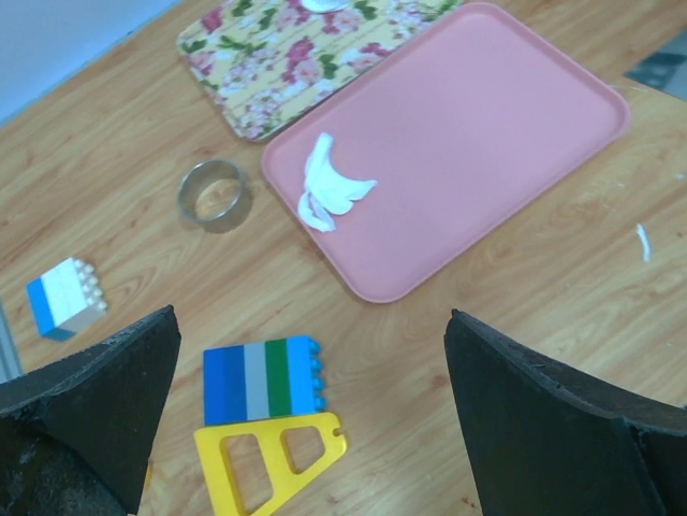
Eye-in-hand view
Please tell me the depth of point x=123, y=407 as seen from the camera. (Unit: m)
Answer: 0.102
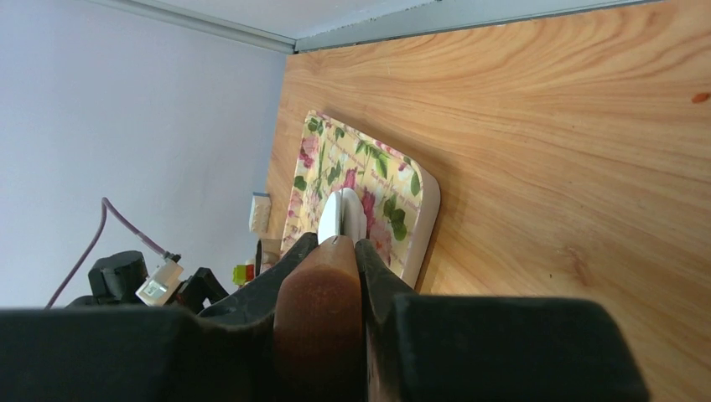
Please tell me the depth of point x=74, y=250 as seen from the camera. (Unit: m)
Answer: 0.773
